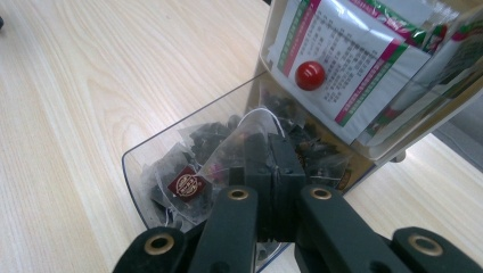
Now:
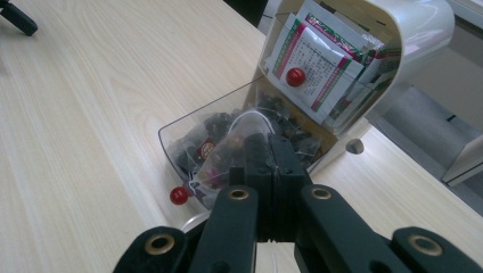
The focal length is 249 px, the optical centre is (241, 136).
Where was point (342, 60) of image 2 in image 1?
[389, 48]
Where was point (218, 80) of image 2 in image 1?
[218, 73]
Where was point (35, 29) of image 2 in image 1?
[2, 24]
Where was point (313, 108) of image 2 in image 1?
[339, 121]
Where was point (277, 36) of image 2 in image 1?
[282, 12]
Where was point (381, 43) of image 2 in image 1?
[455, 13]
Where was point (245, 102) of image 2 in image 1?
[246, 106]
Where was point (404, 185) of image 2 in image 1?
[464, 205]
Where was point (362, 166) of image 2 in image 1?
[404, 179]
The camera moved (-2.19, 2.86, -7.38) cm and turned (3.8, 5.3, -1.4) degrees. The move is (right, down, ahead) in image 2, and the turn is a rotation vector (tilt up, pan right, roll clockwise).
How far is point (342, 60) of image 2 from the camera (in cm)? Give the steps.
Match in image 1: (389, 48)
Lens distortion: small
Without the rotation = (389, 48) rotated by (-3.8, -5.3, 1.4) degrees = (359, 73)
Parallax in x = 359 - 342 = 17 px
Pixels from centre = 359 - 241 = 118 px
Depth = (focal length × move right - pixels from centre × move ahead) / parallax = (249 × (-2.19) - 118 × (-7.38)) / 17 = (-545.31 - (-870.84)) / 17 = 325.53 / 17 = 19.1 cm
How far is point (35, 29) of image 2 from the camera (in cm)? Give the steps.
Match in image 1: (2, 24)
Lens distortion: small
Without the rotation = (2, 24) rotated by (-3.8, -5.3, 1.4) degrees = (-35, 27)
Parallax in x = -35 - 35 = -70 px
Pixels from centre = -35 - 241 = -276 px
Depth = (focal length × move right - pixels from centre × move ahead) / parallax = (249 × (-2.19) - (-276) × (-7.38)) / (-70) = (-545.31 - 2036.88) / (-70) = -2582.19 / (-70) = 36.9 cm
